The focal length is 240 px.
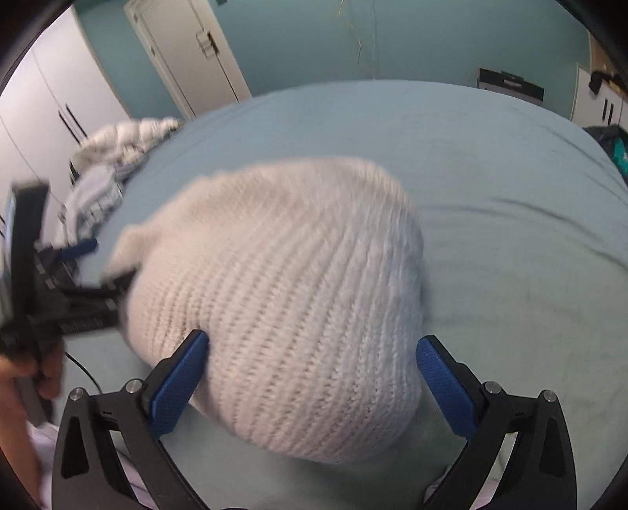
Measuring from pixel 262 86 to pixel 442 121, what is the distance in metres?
1.68

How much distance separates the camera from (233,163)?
358 millimetres

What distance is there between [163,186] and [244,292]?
46.7 cm

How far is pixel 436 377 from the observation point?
8.2 centimetres

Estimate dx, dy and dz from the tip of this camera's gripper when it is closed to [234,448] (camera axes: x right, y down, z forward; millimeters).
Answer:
(-62, 96, 3)

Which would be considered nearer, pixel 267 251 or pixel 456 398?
pixel 456 398

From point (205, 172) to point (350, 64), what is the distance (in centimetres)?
133.3

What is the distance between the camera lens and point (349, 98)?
1.297 ft

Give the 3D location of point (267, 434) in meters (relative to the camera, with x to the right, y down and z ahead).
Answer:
(-0.020, 0.068, 0.080)

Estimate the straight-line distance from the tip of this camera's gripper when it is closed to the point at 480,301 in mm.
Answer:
120

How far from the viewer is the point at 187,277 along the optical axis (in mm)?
102

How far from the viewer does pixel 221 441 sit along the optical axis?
0.14 metres

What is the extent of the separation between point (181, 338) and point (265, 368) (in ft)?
0.15

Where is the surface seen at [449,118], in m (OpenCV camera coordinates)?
(0.201, -0.226, 0.273)

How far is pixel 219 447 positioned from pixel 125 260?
15.3 cm

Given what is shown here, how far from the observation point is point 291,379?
3.23 inches

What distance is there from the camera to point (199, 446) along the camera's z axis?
0.443 feet

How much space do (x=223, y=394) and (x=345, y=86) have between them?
24.27 inches

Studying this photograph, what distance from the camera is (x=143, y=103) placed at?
1334 mm

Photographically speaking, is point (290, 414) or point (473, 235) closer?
point (290, 414)

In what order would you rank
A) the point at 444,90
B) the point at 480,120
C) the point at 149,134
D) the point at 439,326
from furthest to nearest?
the point at 149,134
the point at 444,90
the point at 480,120
the point at 439,326

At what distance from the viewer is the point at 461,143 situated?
0.766ft

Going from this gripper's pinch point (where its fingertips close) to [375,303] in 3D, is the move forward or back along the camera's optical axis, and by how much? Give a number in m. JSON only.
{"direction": "back", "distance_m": 0.025}

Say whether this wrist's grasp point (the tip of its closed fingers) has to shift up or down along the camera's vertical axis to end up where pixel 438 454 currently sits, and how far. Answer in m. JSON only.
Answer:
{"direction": "down", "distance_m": 0.082}

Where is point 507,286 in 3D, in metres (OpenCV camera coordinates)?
(0.148, 0.015, 0.144)

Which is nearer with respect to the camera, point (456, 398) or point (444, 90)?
point (456, 398)

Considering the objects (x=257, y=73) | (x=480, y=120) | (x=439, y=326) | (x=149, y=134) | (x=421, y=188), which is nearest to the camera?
(x=439, y=326)
